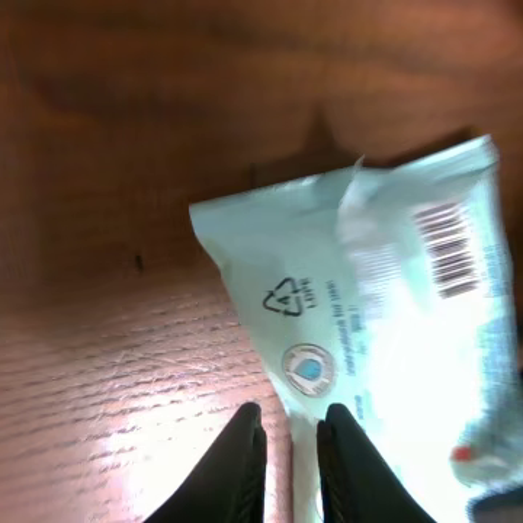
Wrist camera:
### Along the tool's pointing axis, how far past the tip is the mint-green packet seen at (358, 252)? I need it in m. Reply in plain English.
The axial distance from the jaws to the mint-green packet seen at (358, 252) is 0.041 meters.

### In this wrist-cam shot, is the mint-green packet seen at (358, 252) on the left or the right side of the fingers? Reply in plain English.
To grasp the mint-green packet seen at (358, 252), the jaws have to slide right.

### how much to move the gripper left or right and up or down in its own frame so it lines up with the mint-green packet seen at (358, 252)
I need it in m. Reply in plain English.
The alignment correction needed for the mint-green packet seen at (358, 252) in the tool frame is 0.019 meters right and 0.020 meters up.

